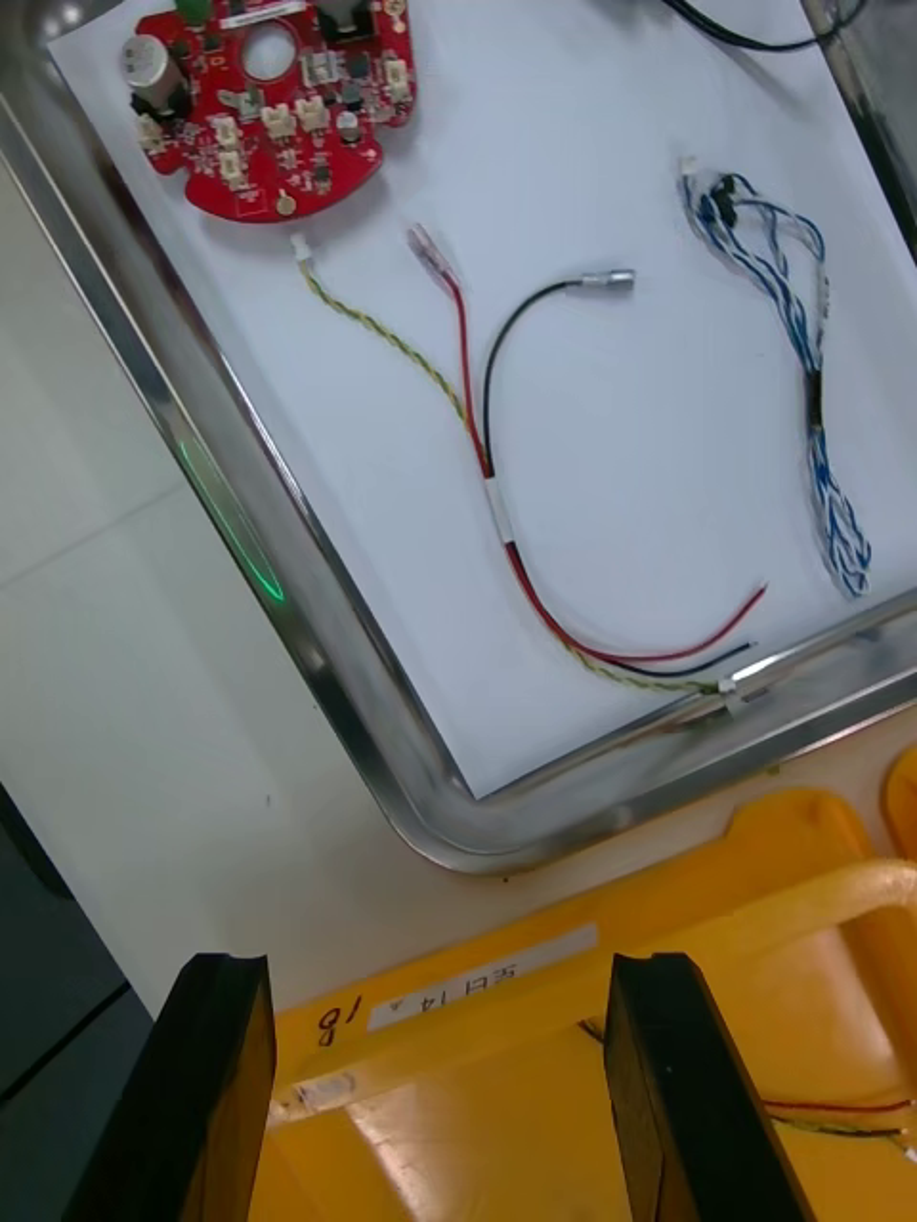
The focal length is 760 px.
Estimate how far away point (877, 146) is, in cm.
22.9
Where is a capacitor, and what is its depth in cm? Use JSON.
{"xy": [148, 65], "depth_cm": 22.5}
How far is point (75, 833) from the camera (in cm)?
31.3
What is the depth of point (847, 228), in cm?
23.7
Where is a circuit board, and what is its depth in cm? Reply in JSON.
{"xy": [195, 86], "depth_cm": 23.9}
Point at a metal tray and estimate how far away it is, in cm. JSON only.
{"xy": [46, 142], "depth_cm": 23.3}
